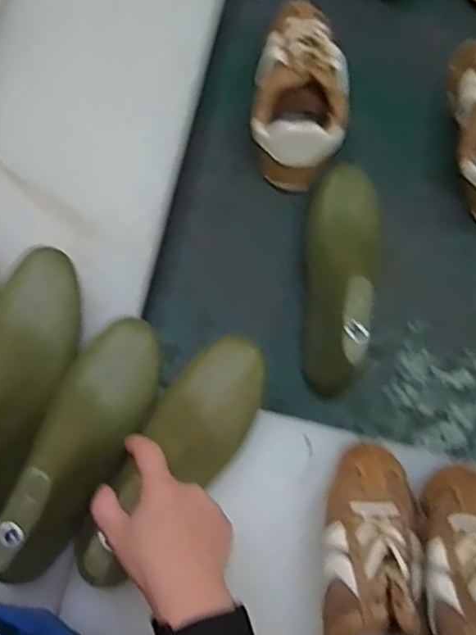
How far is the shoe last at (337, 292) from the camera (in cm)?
59.2
